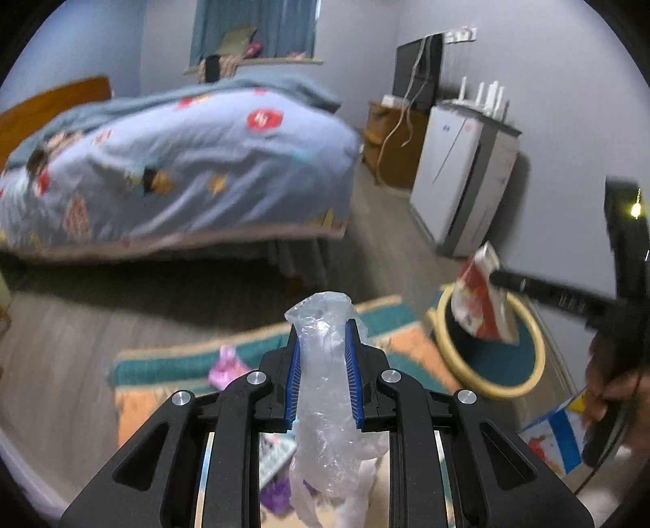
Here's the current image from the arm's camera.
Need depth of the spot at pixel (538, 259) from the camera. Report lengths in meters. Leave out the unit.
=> 0.665
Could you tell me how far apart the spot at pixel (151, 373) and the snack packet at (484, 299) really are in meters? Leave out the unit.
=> 0.440
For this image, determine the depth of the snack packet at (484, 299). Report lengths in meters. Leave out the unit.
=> 0.210
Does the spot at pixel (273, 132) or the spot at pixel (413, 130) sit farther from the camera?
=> spot at pixel (413, 130)
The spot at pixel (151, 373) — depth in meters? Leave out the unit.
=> 0.282
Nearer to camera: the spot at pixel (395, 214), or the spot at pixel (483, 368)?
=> spot at pixel (483, 368)
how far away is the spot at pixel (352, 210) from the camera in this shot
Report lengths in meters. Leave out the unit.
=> 1.169
